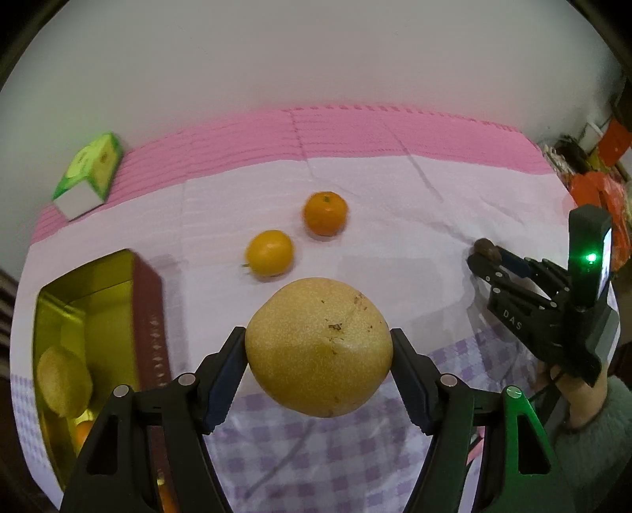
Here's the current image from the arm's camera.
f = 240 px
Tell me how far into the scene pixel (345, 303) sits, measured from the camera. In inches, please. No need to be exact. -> 3 inches
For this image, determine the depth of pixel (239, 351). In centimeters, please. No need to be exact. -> 9 centimeters
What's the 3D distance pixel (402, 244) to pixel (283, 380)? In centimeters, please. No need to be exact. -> 18 centimeters
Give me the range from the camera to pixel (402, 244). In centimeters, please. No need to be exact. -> 22 centimeters
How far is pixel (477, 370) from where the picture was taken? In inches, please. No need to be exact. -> 7 inches
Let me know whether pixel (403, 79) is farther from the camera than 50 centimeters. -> no
